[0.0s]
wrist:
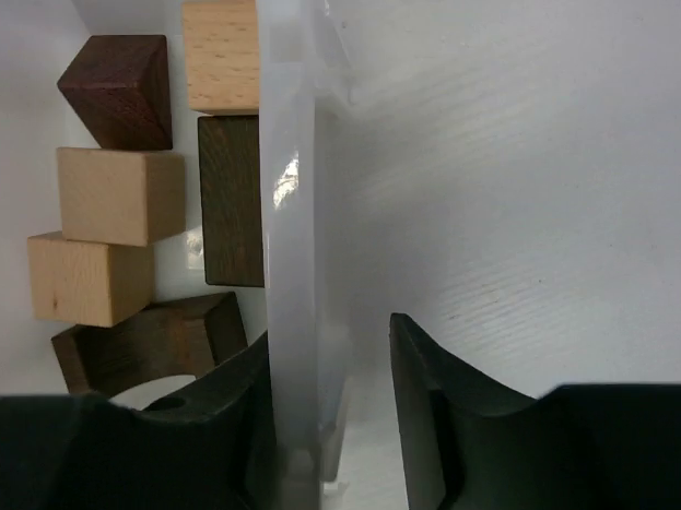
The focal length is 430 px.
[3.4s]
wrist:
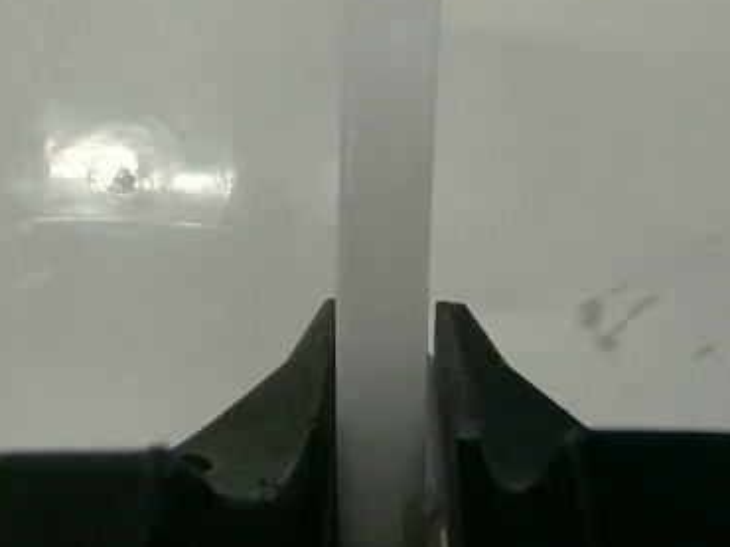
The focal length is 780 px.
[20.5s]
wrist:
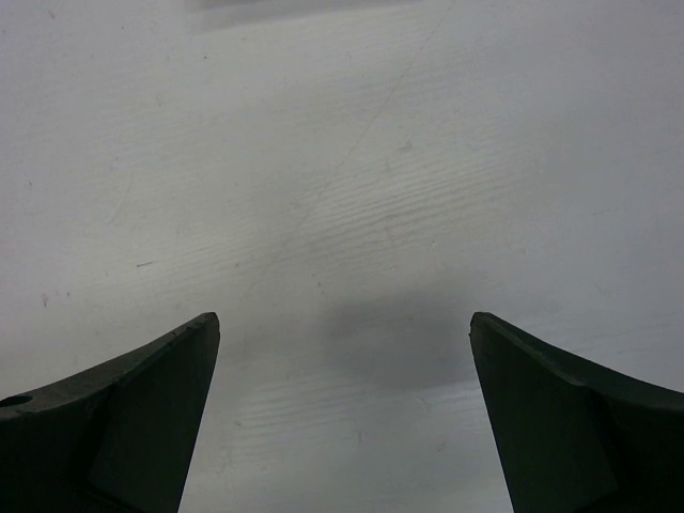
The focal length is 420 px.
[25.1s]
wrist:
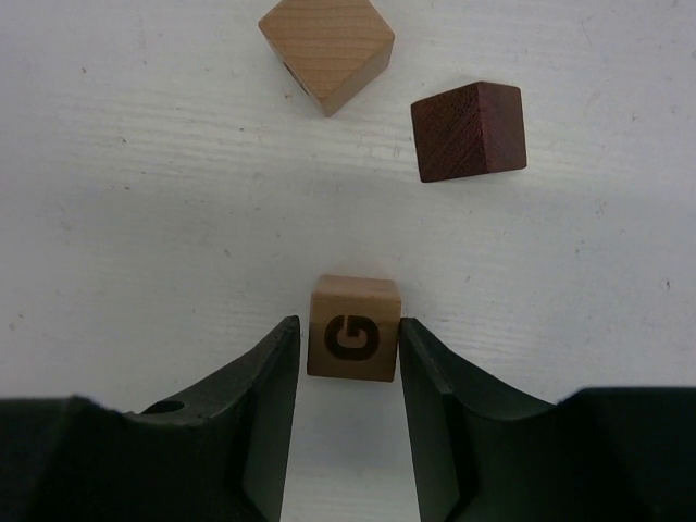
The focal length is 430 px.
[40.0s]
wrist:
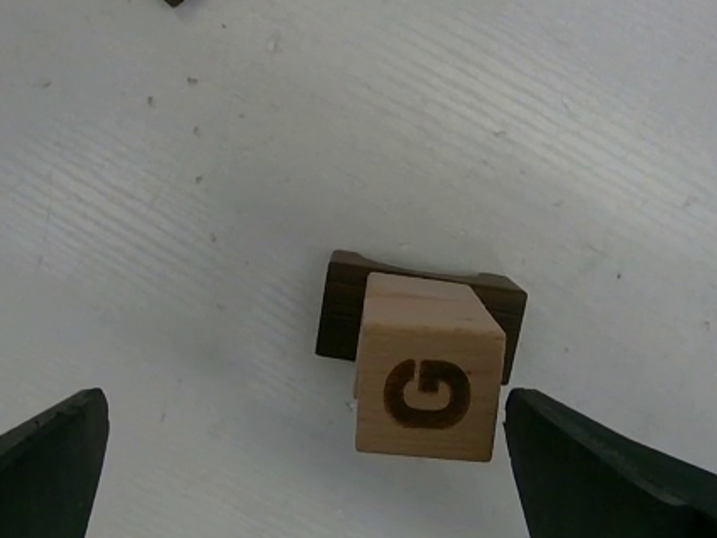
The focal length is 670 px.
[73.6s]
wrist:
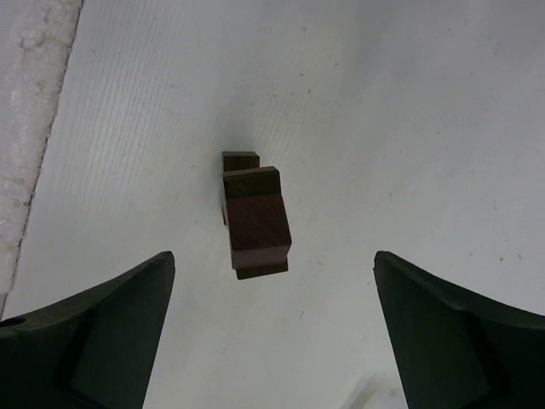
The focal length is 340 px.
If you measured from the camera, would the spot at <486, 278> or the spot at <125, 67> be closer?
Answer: the spot at <125, 67>
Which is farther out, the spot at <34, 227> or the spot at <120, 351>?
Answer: the spot at <34, 227>
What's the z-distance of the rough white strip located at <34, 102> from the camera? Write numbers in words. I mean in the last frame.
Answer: twenty-five centimetres
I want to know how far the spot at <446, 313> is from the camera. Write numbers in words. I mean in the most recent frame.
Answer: nine centimetres
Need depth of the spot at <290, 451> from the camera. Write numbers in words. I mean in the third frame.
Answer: twenty-one centimetres
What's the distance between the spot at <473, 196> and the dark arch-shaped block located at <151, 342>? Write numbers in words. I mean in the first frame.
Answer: thirteen centimetres
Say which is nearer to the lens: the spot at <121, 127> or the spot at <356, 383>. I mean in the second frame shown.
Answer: the spot at <356, 383>
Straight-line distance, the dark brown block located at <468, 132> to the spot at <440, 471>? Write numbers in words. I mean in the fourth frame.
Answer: ten centimetres
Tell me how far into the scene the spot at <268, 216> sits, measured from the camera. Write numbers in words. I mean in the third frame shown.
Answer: twenty-one centimetres
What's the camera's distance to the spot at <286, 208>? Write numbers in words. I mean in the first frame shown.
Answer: nine centimetres
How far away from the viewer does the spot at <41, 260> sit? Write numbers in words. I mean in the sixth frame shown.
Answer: twenty-nine centimetres
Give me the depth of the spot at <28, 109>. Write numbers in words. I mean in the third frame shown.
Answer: twenty-two centimetres
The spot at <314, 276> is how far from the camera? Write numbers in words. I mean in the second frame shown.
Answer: twenty-eight centimetres
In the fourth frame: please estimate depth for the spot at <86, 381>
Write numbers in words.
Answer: sixteen centimetres
